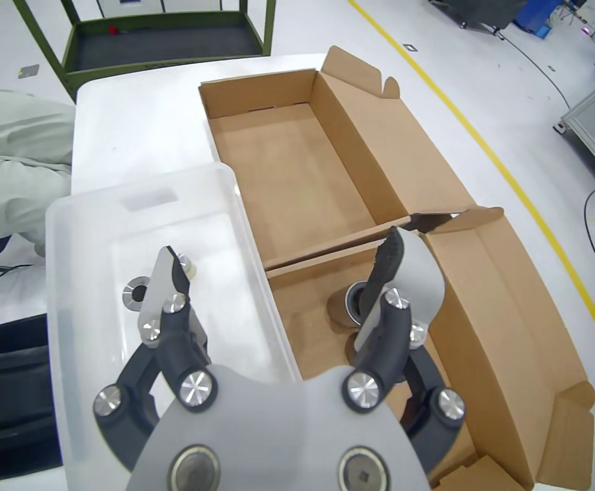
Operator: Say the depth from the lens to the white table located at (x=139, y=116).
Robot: Approximately 39.4 cm.
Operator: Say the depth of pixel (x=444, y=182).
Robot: Approximately 42.5 cm.
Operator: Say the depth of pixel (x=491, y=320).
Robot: Approximately 27.4 cm.
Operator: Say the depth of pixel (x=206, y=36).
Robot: Approximately 81.7 cm.
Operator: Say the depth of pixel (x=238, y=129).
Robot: Approximately 40.5 cm.
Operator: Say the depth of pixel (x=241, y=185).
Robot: Approximately 36.2 cm.
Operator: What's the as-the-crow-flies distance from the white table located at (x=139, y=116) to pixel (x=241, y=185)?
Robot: I get 24.2 cm.
